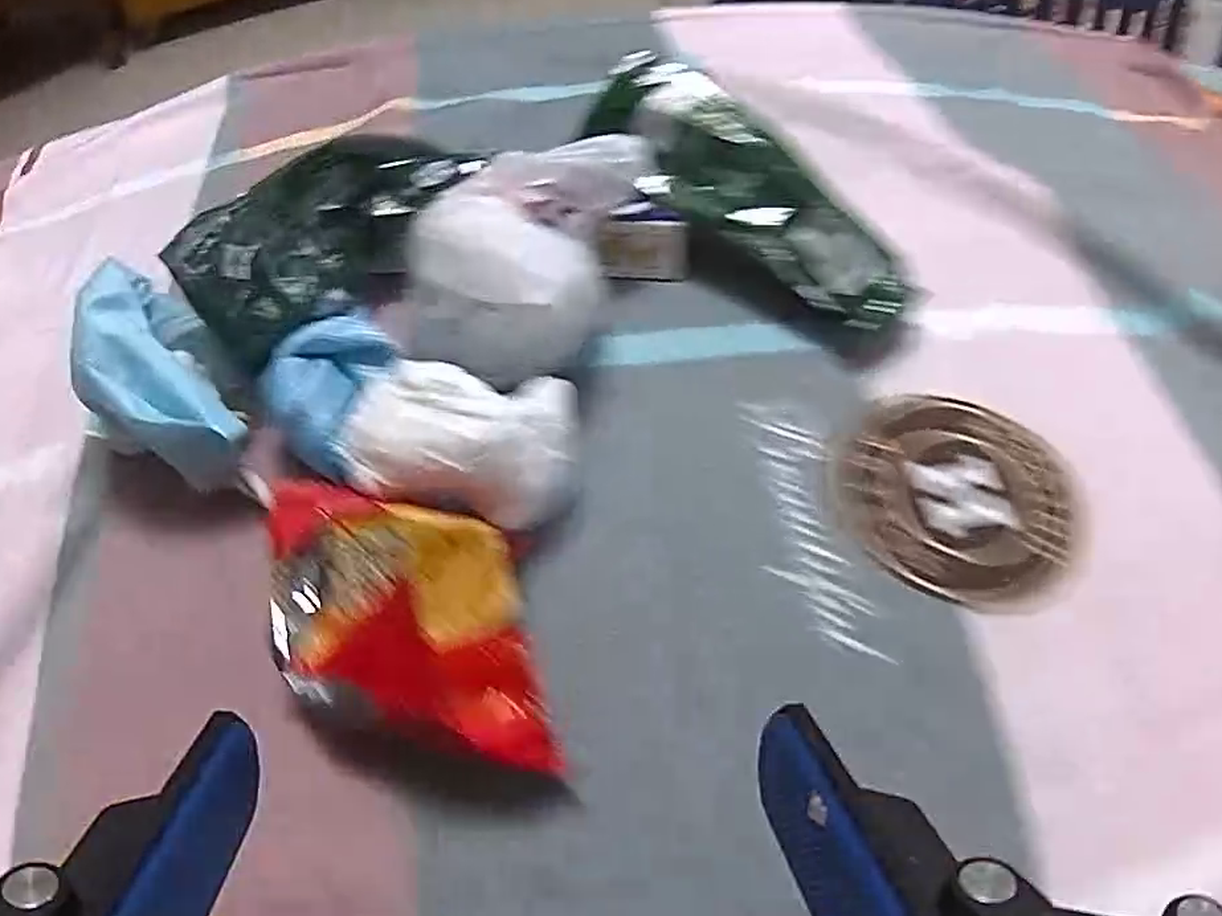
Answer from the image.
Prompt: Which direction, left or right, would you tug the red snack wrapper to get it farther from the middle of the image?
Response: left

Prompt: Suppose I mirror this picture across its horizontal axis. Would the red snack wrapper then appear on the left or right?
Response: left

